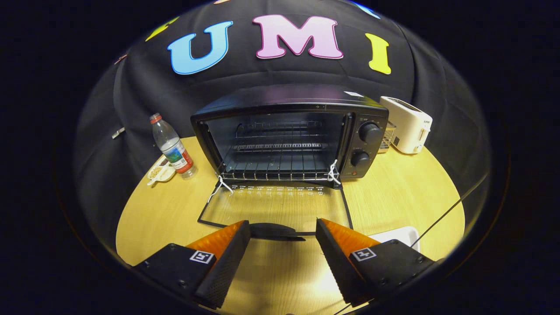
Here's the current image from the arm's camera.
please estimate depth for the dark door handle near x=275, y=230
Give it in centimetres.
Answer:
The distance from the camera to the dark door handle near x=275, y=230 is 22.4 centimetres.
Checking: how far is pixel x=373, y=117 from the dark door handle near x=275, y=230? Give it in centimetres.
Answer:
Pixel x=373, y=117 and the dark door handle near x=275, y=230 are 26.8 centimetres apart.
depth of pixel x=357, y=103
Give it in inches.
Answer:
In this image, the depth of pixel x=357, y=103 is roughly 6.8 inches.
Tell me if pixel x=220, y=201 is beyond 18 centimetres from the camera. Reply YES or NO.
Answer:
YES
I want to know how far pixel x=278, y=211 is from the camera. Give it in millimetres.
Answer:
The distance from the camera to pixel x=278, y=211 is 260 millimetres.
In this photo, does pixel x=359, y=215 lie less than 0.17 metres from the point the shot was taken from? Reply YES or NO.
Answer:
NO
